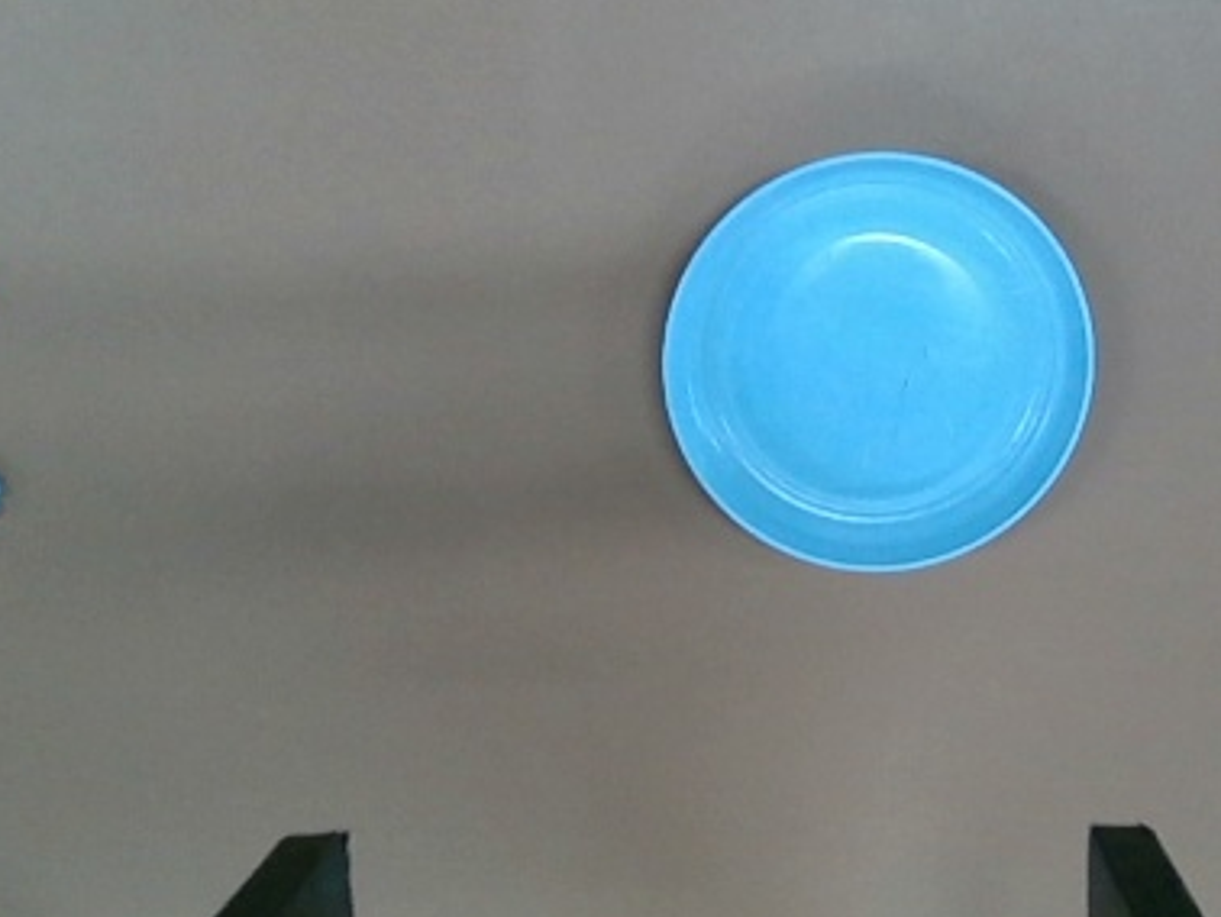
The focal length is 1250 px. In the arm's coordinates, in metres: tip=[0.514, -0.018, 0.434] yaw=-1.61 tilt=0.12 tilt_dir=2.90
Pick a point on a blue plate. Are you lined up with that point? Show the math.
Blue plate: pixel (876, 327)
Spot straight below the gripper: (792, 308)
Offset right in the picture ≈ 0.040 m
Offset up in the picture ≈ -0.009 m
Picture right, in the arm's axes = (cos(yaw), sin(yaw)) = (cos(-1.61), sin(-1.61)) = (-0.039, -0.999)
Picture up, in the arm's axes = (-sin(yaw), cos(yaw)) = (0.999, -0.039)
Move = offset right × picture right + offset up × picture up = 0.040 × (-0.039, -0.999) + (-0.009) × (0.999, -0.039) = (-0.011, -0.040) m
New position = tip + move = (0.514, -0.018) + (-0.011, -0.040) = (0.503, -0.058) m
Length of the move = √((-0.011)² + (-0.040)²) = 0.041 m
Lined up (within 0.02 m)? 0.041 ≥ 0.02, so no
